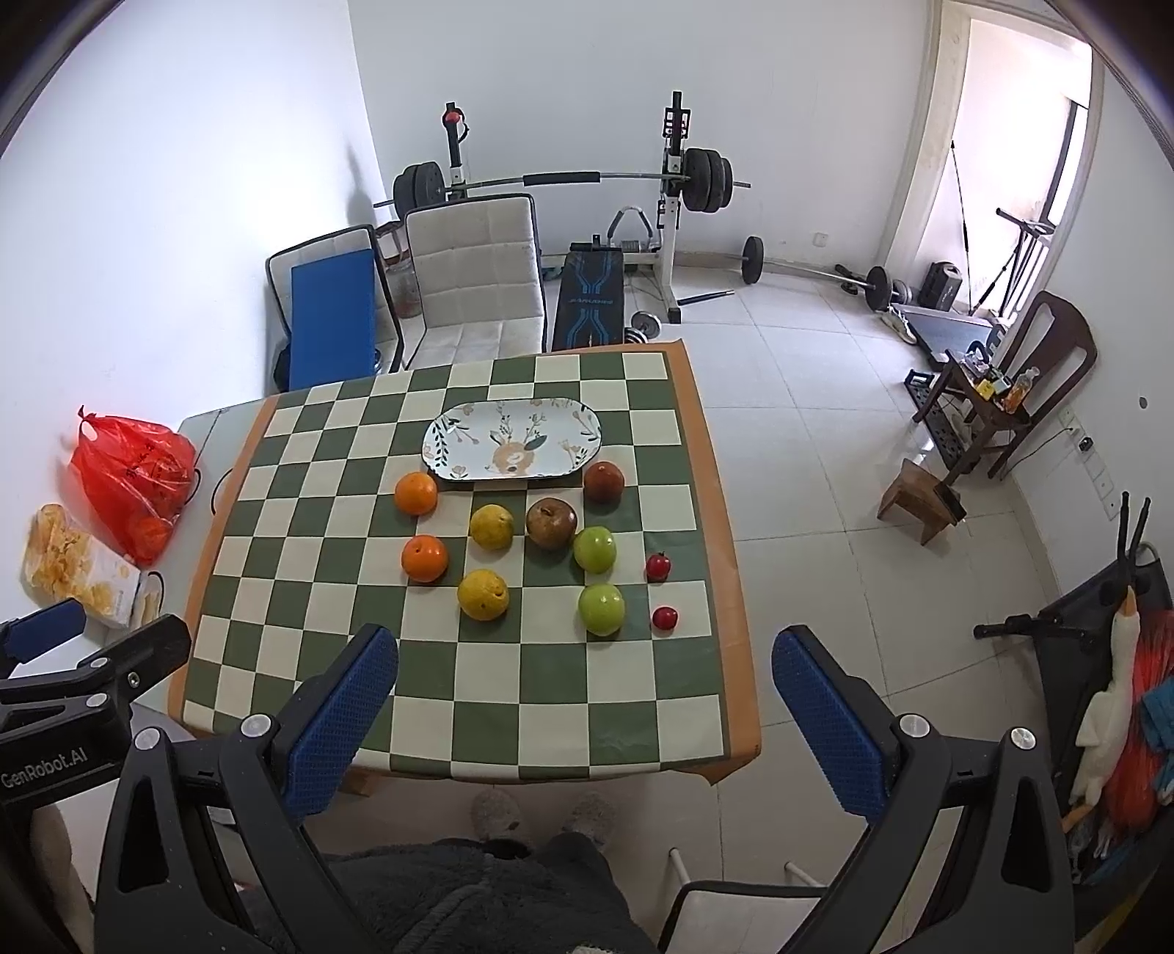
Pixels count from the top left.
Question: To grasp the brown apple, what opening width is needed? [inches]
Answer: 2.5

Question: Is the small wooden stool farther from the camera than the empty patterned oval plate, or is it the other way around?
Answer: small wooden stool

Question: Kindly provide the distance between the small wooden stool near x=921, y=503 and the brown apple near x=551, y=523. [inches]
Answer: 54.2

